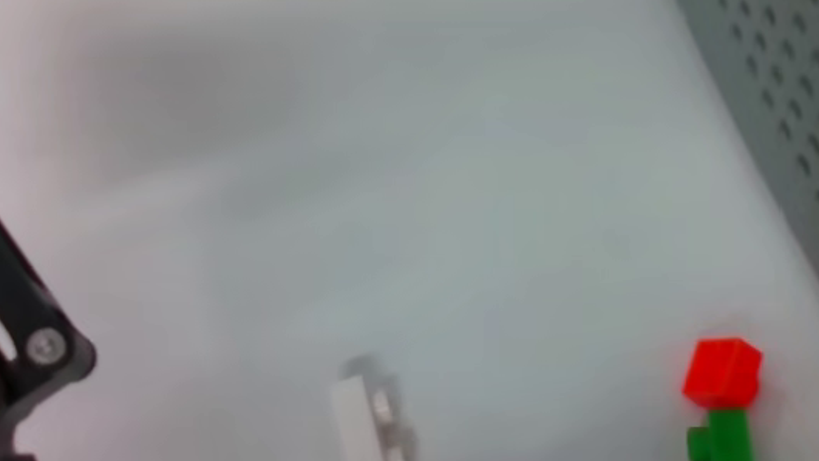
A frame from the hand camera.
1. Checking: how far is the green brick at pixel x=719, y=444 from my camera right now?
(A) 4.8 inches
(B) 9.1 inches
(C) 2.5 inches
B
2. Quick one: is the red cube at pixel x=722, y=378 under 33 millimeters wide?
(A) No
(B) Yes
B
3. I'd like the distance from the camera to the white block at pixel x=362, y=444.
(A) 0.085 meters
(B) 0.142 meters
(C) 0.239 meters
C
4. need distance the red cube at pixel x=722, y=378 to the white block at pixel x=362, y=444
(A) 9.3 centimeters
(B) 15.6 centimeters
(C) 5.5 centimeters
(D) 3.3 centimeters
A
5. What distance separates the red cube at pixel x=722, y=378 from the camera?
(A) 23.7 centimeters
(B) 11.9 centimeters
A
